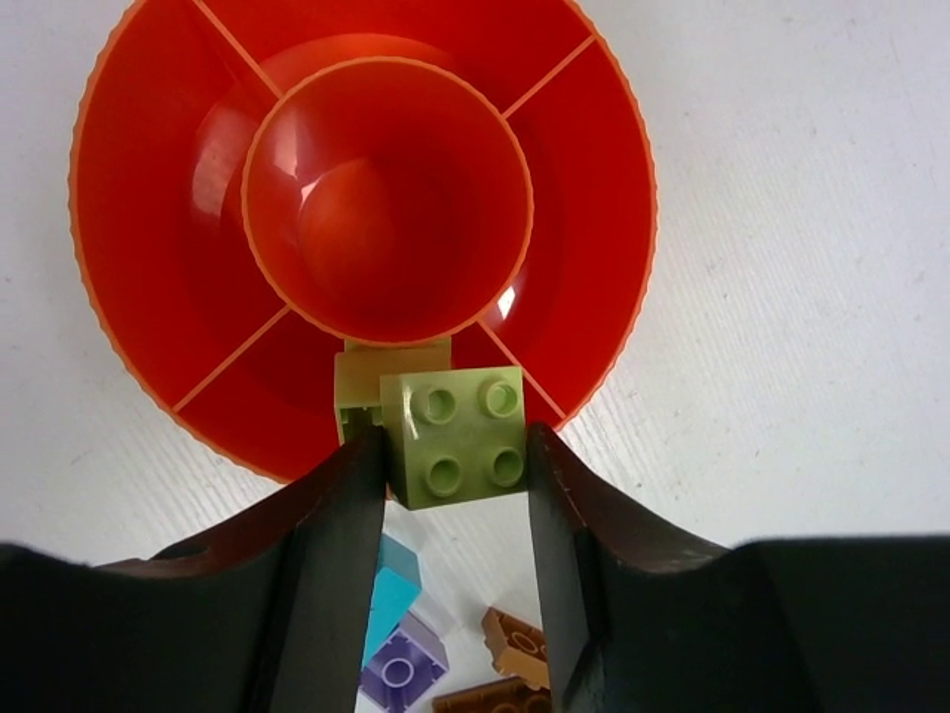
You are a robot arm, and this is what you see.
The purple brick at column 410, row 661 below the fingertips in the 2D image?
yes

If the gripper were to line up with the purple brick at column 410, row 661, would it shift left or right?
left

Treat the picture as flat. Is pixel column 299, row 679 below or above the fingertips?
below

